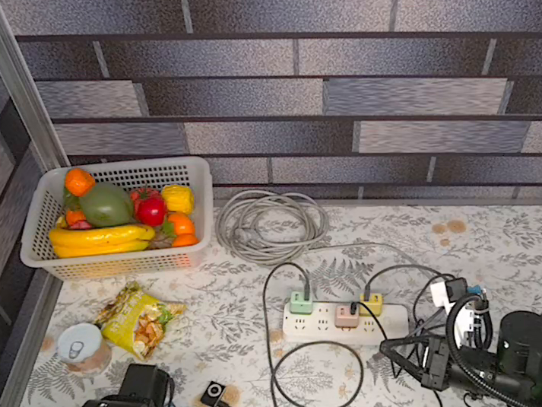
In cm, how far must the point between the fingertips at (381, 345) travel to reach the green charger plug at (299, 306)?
25.1
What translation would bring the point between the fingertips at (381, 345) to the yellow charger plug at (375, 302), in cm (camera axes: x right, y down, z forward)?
1.7, -4.2, 21.2
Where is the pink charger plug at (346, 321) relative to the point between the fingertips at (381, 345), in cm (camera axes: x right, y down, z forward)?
-3.6, -0.8, 21.5
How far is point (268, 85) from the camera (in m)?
1.05
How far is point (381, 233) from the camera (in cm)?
118.0
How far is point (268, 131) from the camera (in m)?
1.13
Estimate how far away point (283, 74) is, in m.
1.04
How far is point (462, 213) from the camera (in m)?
1.23
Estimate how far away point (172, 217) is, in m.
1.12
